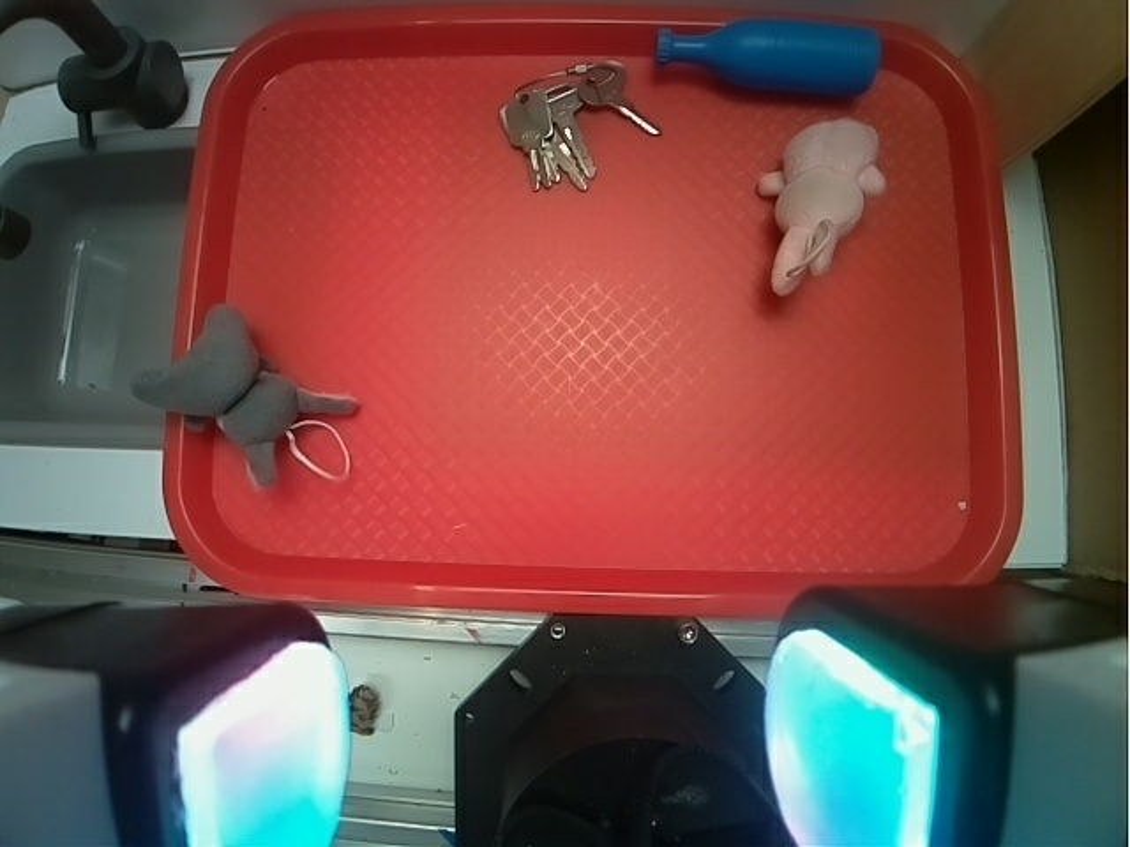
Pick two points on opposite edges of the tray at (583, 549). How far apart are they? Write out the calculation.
Physical size: about 41.3 cm
Edge pixels: (180, 299), (1012, 319)
Size in the image = sqrt((1012 - 180)^2 + (319 - 299)^2) = 832 px
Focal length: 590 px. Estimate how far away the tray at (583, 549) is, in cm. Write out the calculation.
Distance = focal length * physical size / size in the image = 590 * 41.3 / 832 = 29.3 cm
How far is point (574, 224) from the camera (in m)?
0.29
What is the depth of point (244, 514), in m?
0.28
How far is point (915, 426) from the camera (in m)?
0.28
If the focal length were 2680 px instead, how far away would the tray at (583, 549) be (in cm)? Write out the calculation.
Distance = focal length * physical size / size in the image = 2680 * 41.3 / 832 = 133.0 cm
